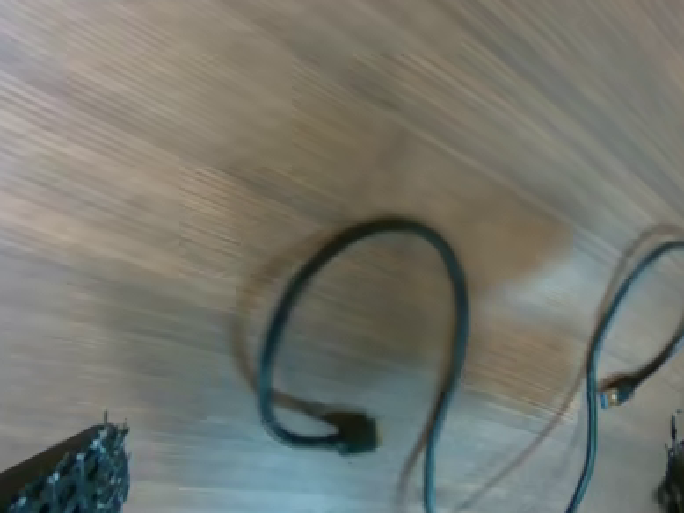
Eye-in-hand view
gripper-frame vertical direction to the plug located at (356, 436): Down.
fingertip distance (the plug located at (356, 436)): 8.1 inches.
